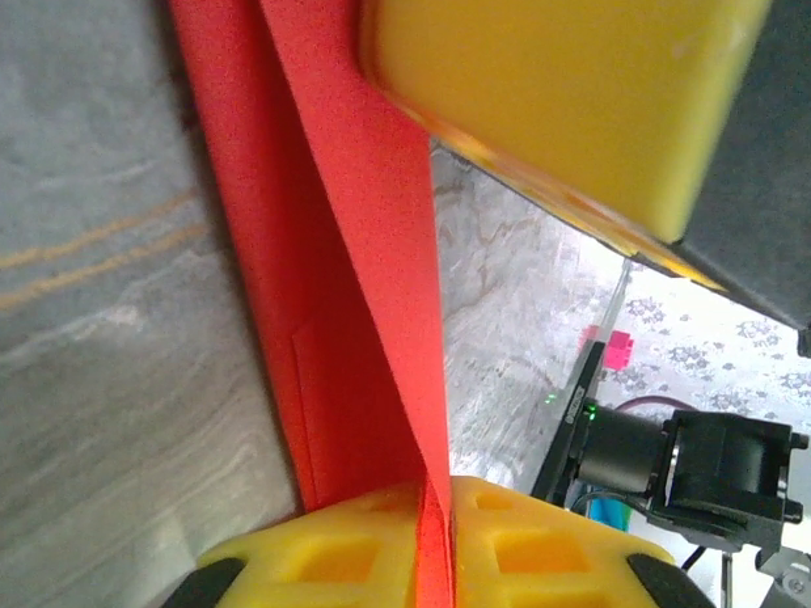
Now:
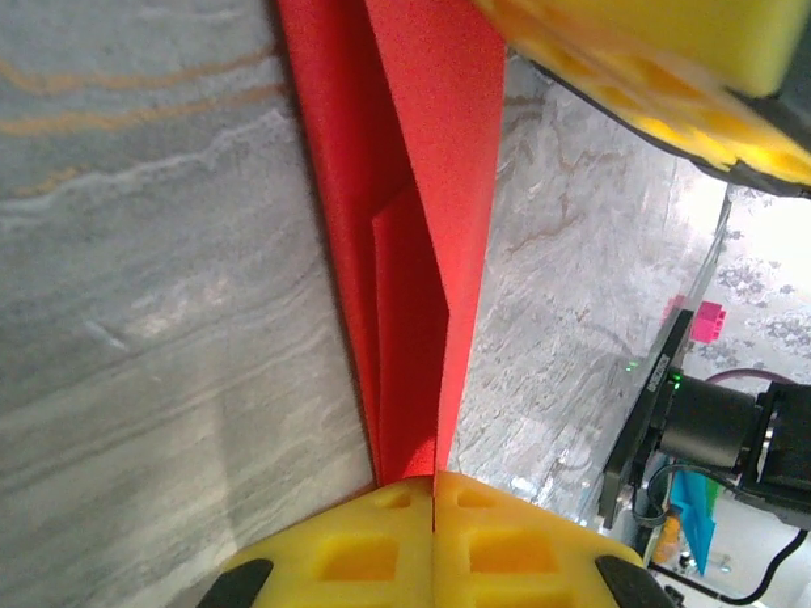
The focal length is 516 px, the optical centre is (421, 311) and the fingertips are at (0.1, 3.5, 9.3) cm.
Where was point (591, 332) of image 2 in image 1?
[511, 383]
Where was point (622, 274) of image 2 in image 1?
[539, 323]
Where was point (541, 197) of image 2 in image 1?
[462, 273]
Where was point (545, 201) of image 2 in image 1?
[466, 275]
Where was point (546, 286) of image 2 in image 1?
[468, 352]
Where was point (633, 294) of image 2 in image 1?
[549, 338]
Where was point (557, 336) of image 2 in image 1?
[479, 395]
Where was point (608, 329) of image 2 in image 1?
[528, 375]
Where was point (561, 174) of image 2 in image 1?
[480, 249]
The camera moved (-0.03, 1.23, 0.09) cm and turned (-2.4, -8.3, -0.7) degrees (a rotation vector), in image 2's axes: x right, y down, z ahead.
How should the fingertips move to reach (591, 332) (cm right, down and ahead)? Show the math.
In image 1: (511, 383)
Lens distortion: small
Corrected for the turn = (511, 383) rotated by (2.4, 8.3, 0.7) degrees = (589, 365)
Disparity in y = 365 - 332 = 33 px
Pixels from centre = 365 - 311 = 54 px
Depth = (focal length * move down - pixels from centre * move ahead) / disparity = (516 * 1.23 - 54 * 0.09) / 33 = (634.68 - 4.86) / 33 = 629.82 / 33 = 19.1 cm
Right of the camera = (x - centre x) * depth / focal length = (591 - 421) * 19.1 / 516 = 6.3 cm
Down from the camera = (y - centre y) * depth / focal length = (332 - 311) * 19.1 / 516 = 0.8 cm
Offset = (right, down, depth) - fingertips = (6.3, 0.8, 19.1) - (0.1, 3.5, 9.3) = (6.2, -2.7, 9.8) cm
Between the fingers? no
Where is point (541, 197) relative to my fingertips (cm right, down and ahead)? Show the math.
In image 1: (462, 273)
Lens distortion: small
Corrected for the turn = (462, 273) rotated by (2.4, 8.3, 0.7) degrees = (540, 251)
Disparity in y = 251 - 197 = 54 px
Pixels from centre = 251 - 311 = -60 px
Depth = (focal length * move down - pixels from centre * move ahead) / disparity = (516 * 1.23 - (-60) * 0.09) / 54 = (634.68 - (-5.4)) / 54 = 640.08 / 54 = 11.9 cm
Right of the camera = (x - centre x) * depth / focal length = (541 - 421) * 11.9 / 516 = 2.8 cm
Down from the camera = (y - centre y) * depth / focal length = (197 - 311) * 11.9 / 516 = -2.6 cm
Offset = (right, down, depth) - fingertips = (2.8, -2.6, 11.9) - (0.1, 3.5, 9.3) = (2.7, -6.1, 2.6) cm
Between the fingers? no
